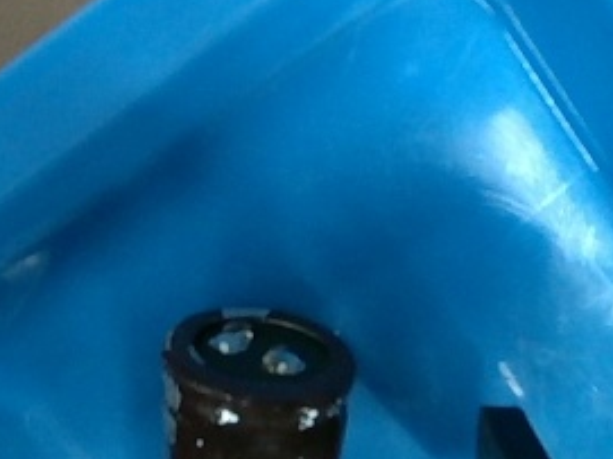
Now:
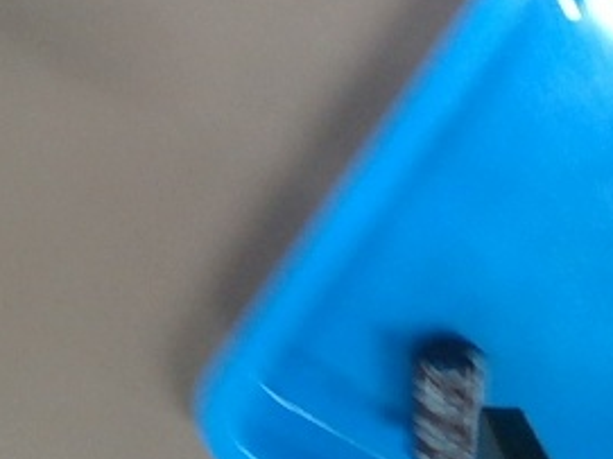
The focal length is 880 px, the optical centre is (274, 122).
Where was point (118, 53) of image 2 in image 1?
out of view
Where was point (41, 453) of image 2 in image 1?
out of view
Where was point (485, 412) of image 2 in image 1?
on the gripper
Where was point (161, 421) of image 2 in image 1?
out of view
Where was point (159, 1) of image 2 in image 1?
out of view
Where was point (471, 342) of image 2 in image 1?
out of view
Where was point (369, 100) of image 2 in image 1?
out of view
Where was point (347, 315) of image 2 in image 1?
out of view
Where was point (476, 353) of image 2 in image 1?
out of view
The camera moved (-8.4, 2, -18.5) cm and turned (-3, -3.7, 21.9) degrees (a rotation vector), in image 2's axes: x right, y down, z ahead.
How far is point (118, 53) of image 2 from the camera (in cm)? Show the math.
Match in image 1: out of view, so can't triangulate
Depth ≈ 33.0 cm
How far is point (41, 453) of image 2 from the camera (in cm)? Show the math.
Match in image 1: out of view, so can't triangulate
Depth ≈ 37.9 cm
